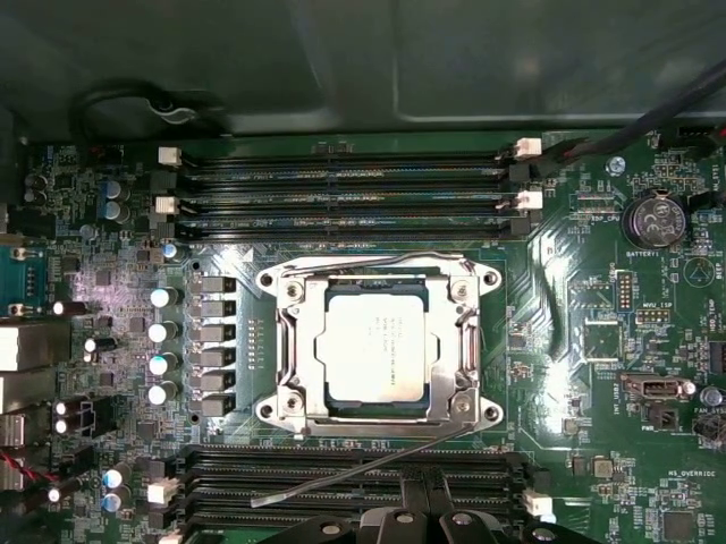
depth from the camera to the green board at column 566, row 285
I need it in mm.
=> I'd estimate 188 mm.
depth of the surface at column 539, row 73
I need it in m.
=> That's 0.145 m.
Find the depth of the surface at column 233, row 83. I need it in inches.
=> Maybe 6.1 in.
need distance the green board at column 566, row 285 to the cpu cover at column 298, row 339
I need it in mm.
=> 113 mm or so.
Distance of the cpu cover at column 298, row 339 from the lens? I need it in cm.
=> That's 18.1 cm.
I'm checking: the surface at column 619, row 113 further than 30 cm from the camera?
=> Nope
